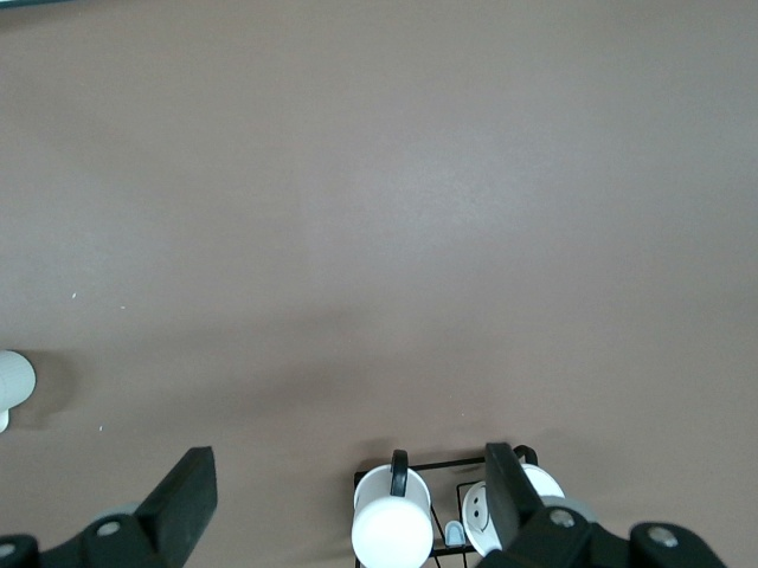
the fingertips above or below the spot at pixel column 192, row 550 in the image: above
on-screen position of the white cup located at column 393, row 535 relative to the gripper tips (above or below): below
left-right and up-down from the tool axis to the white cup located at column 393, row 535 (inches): right 1 and down 9
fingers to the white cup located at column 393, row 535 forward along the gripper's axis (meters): 0.28
